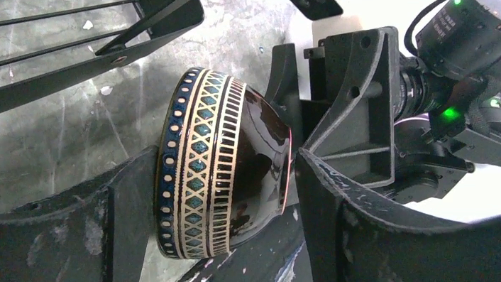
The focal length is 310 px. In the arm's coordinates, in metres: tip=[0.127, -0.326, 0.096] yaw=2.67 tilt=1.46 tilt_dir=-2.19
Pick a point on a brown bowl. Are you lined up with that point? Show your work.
Brown bowl: pixel (224, 149)
Spot straight below the gripper: (229, 152)
Offset right in the picture ≈ -0.018 m
Offset up in the picture ≈ -0.008 m
Picture right, in the arm's axes = (cos(yaw), sin(yaw)) = (cos(2.67), sin(2.67)) = (-0.891, 0.454)
Picture up, in the arm's axes = (-sin(yaw), cos(yaw)) = (-0.454, -0.891)
Move = offset right × picture right + offset up × picture up = -0.018 × (-0.891, 0.454) + (-0.008) × (-0.454, -0.891) = (0.020, -0.001) m
New position = tip + move = (0.127, -0.326) + (0.020, -0.001) = (0.147, -0.327) m
Distance to move = √(0.020² + (-0.001)²) = 0.02002 m
Lined up (within 0.02 m)? 0.02002 ≥ 0.02, so no
